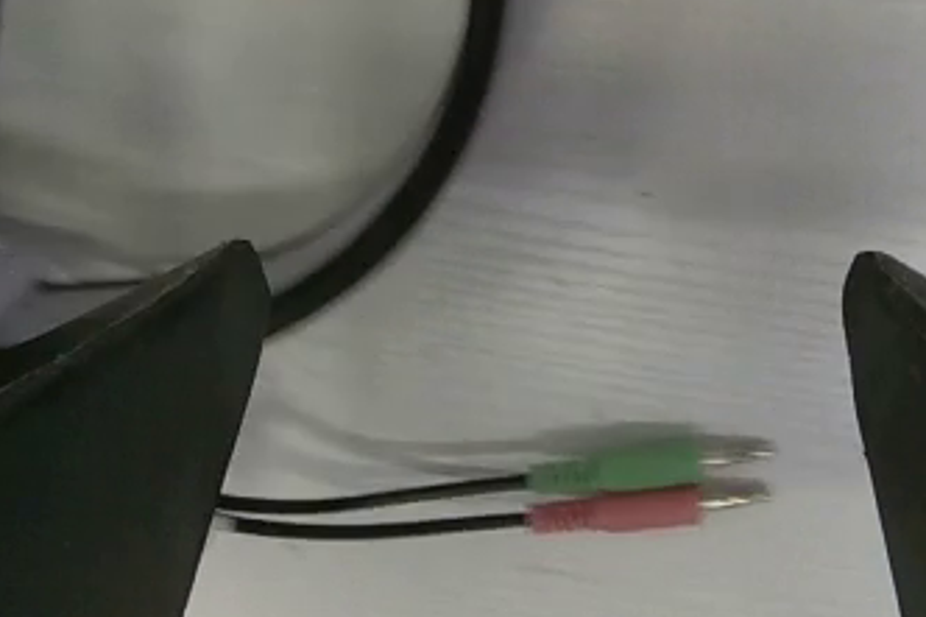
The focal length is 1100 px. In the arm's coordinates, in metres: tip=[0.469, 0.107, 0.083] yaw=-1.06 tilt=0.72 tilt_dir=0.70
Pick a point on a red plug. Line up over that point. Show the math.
Red plug: pixel (634, 515)
Going straight down, the gripper lands at: (619, 186)
Gap right in the picture: about 0.004 m
Gap up in the picture: about -0.067 m
Picture right, in the arm's axes = (cos(yaw), sin(yaw)) = (cos(-1.06), sin(-1.06)) = (0.489, -0.872)
Picture up, in the arm's axes = (-sin(yaw), cos(yaw)) = (0.872, 0.489)
Move = gap right * picture right + gap up * picture up = 0.004 * (0.489, -0.872) + (-0.067) * (0.872, 0.489) = (-0.056, -0.036) m
Goal = tip + move = (0.469, 0.107) + (-0.056, -0.036) = (0.413, 0.071) m
Distance to move = sqrt((-0.056)^2 + (-0.036)^2) = 0.067 m
Lined up before the move (within 0.02 m)? 0.067 >= 0.02, so no
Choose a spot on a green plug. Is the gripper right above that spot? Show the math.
Green plug: pixel (651, 459)
Going straight down, the gripper lands at: (619, 186)
Gap right in the picture: about 0.007 m
Gap up in the picture: about -0.055 m
Picture right, in the arm's axes = (cos(yaw), sin(yaw)) = (cos(-1.06), sin(-1.06)) = (0.489, -0.872)
Picture up, in the arm's axes = (-sin(yaw), cos(yaw)) = (0.872, 0.489)
Move = gap right * picture right + gap up * picture up = 0.007 * (0.489, -0.872) + (-0.055) * (0.872, 0.489) = (-0.045, -0.033) m
Goal = tip + move = (0.469, 0.107) + (-0.045, -0.033) = (0.424, 0.074) m
Distance to move = sqrt((-0.045)^2 + (-0.033)^2) = 0.056 m
Lined up (within 0.02 m)? 0.056 >= 0.02, so no
